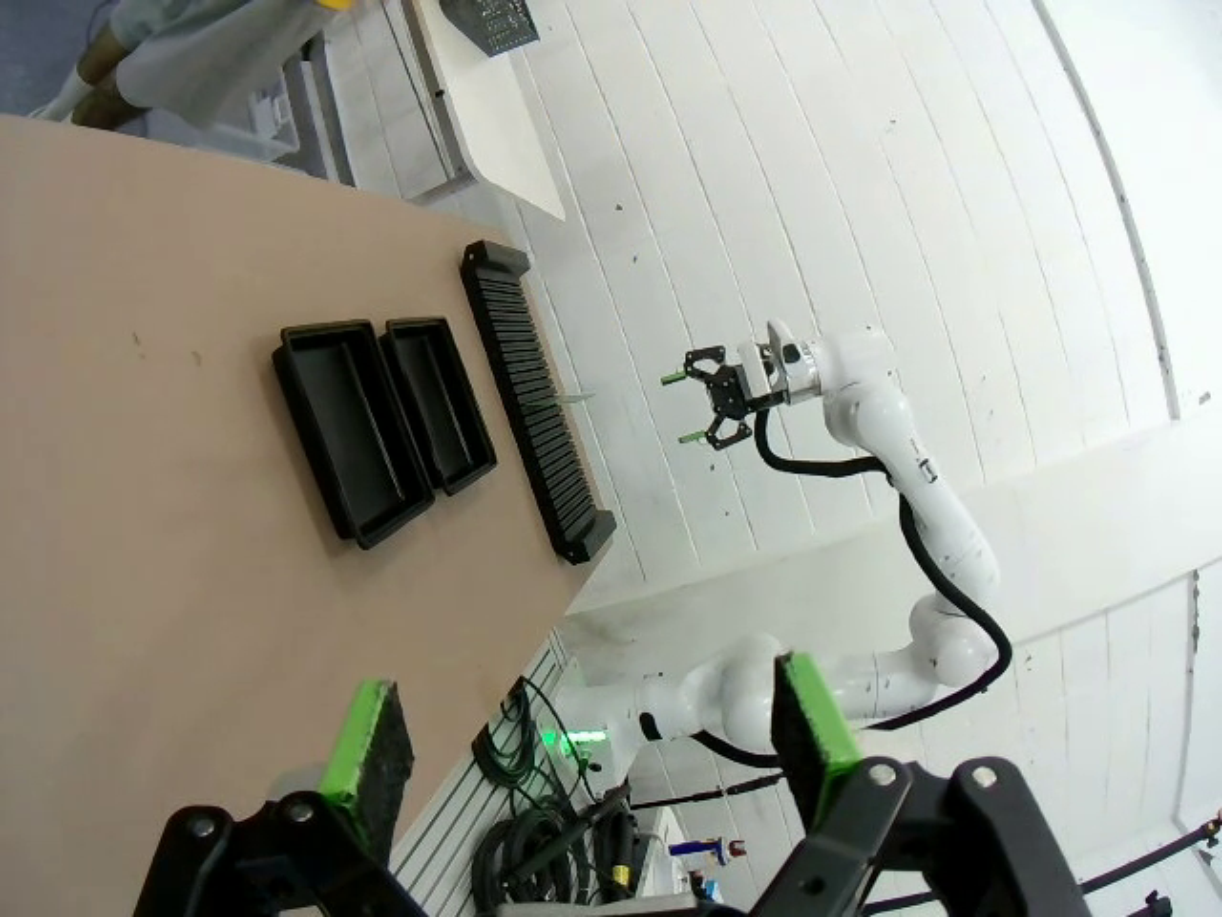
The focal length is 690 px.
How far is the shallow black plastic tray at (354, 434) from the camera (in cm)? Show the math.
Real size: about 19.1 cm
Opposite edges: (315, 325), (391, 532)
Size in pixels = sqrt((391 - 315)^2 + (532 - 325)^2) = 221 px
Depth = focal length * real size / size in pixels = 690 * 19.1 / 221 = 59.6 cm
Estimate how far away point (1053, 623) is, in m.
1.904
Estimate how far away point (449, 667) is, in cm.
64.6
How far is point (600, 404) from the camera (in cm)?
219.3
